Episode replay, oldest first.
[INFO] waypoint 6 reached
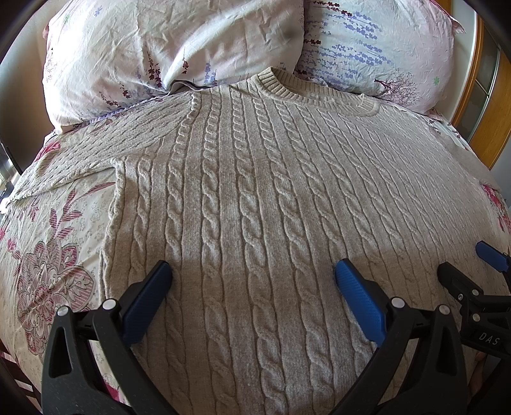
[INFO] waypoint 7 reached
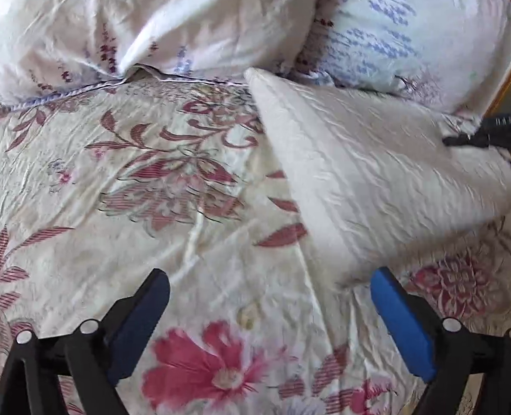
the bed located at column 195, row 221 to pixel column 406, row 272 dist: 163mm.
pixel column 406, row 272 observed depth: 179mm.
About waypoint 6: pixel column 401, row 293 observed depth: 95mm.
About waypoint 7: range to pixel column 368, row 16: 253mm.
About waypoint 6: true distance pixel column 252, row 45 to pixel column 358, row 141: 196mm.
